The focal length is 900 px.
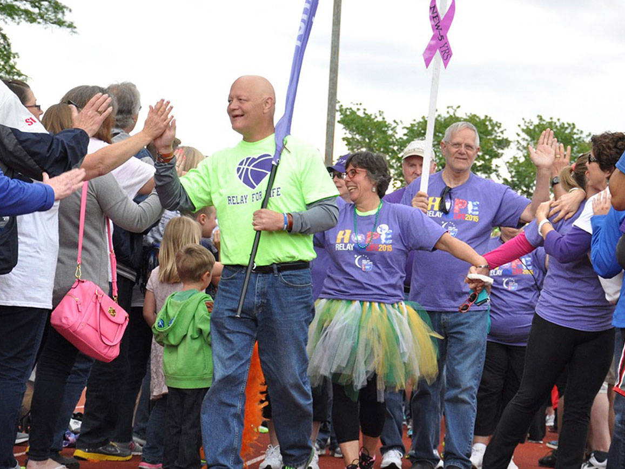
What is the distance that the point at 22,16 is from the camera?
1035 inches

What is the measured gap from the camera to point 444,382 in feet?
23.4

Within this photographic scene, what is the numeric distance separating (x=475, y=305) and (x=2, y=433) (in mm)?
3230

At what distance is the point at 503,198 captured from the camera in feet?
21.7

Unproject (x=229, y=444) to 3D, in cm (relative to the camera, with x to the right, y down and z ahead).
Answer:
(-47, 120, 513)

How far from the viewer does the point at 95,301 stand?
5.30 m

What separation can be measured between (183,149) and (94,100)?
2.47 metres

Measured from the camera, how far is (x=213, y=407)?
5.17 m

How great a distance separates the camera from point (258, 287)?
5223 mm

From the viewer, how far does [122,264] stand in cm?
647

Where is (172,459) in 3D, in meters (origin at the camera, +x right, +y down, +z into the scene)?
(-0.90, 1.44, 5.76)

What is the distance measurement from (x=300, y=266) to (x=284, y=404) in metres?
0.82

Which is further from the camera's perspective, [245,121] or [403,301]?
[403,301]

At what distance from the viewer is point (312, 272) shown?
6980 millimetres

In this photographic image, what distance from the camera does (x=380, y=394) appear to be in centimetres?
612

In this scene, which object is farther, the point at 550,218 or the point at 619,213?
the point at 550,218

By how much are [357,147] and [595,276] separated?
35704 mm

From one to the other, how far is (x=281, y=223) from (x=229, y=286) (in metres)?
0.53

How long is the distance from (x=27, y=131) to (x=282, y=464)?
2.64m

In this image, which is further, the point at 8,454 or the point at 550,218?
the point at 550,218

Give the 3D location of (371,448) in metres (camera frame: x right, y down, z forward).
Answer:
(0.43, 1.53, 6.43)
